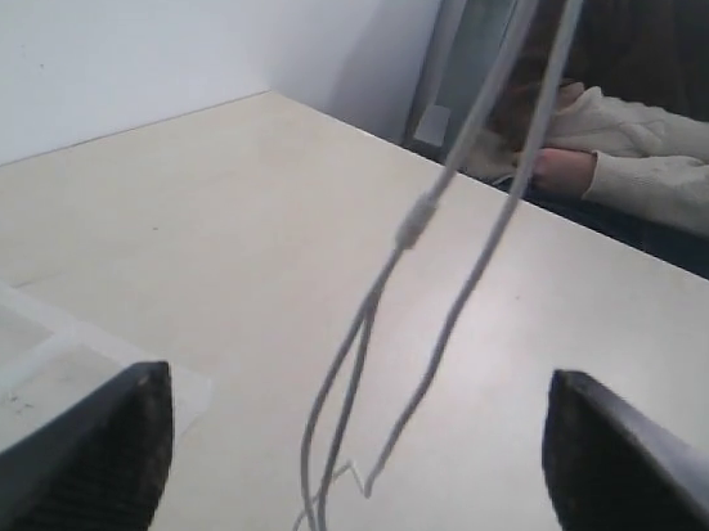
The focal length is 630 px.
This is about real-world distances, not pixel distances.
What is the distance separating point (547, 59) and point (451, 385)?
0.61 m

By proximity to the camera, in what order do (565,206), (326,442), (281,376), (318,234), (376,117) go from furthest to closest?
1. (376,117)
2. (565,206)
3. (318,234)
4. (281,376)
5. (326,442)

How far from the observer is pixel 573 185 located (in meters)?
0.83

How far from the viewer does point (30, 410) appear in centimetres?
33.8

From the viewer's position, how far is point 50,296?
0.41 meters

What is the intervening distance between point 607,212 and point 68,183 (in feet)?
2.14

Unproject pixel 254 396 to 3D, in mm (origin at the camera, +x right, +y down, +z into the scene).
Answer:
(-60, 78, 381)

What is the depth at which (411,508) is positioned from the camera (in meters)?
0.34

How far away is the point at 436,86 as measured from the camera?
4.006 feet

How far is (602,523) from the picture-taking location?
9.7 centimetres

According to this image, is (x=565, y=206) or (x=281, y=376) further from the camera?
(x=565, y=206)

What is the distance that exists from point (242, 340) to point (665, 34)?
77.9 cm

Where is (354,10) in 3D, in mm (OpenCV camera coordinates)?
(0, -365, 896)

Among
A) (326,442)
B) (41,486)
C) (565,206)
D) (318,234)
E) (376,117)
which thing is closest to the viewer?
(41,486)

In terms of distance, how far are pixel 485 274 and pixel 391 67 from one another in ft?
2.14

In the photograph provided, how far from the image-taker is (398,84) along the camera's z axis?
115.5 centimetres

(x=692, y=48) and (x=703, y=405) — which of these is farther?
(x=692, y=48)

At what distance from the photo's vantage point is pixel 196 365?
0.39 metres

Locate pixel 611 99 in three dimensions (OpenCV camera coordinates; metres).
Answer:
(0.364, -0.235, 0.889)

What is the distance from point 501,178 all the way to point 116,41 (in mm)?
578

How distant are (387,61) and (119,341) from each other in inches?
31.91

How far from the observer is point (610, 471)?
95mm

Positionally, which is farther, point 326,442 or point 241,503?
point 326,442
